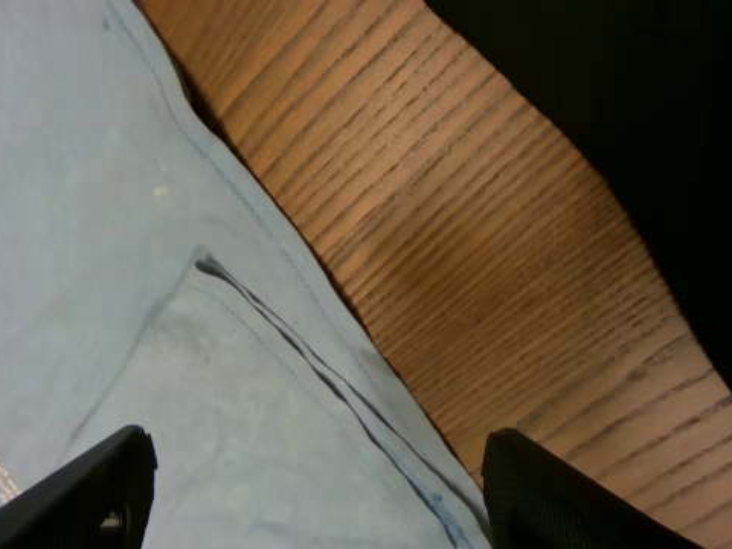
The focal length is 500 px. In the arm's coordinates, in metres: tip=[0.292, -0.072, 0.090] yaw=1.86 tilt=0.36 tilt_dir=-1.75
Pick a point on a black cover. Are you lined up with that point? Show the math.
Black cover: at (665, 81)
Where the gripper would land: (402, 299)
Gap right in the picture ≈ 0.072 m
Gap up in the picture ≈ 0.074 m
Picture right, in the arm's axes = (cos(yaw), sin(yaw)) = (cos(1.86), sin(1.86)) = (-0.285, 0.958)
Picture up, in the arm's axes = (-sin(yaw), cos(yaw)) = (-0.958, -0.285)
Move = gap right × picture right + gap up × picture up = 0.072 × (-0.285, 0.958) + 0.074 × (-0.958, -0.285) = (-0.091, 0.048) m
New position = tip + move = (0.292, -0.072) + (-0.091, 0.048) = (0.201, -0.024) m
Length of the move = √((-0.091)² + 0.048²) = 0.103 m
Lined up (within 0.02 m)? 0.103 ≥ 0.02, so no
